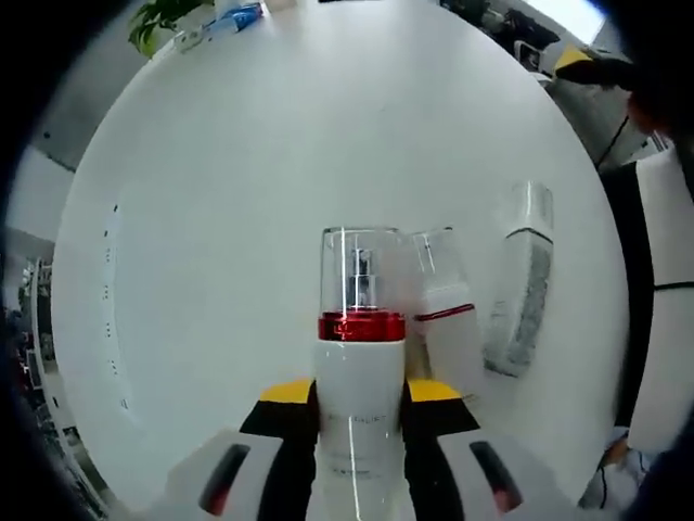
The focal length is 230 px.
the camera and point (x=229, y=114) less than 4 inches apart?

Nope

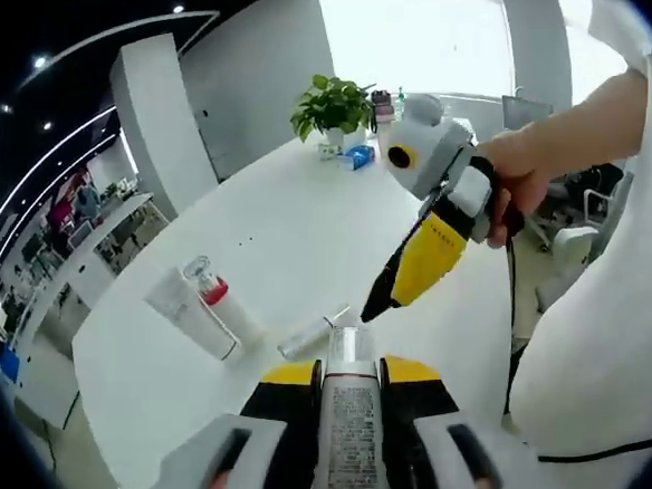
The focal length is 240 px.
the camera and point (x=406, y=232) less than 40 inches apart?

Yep

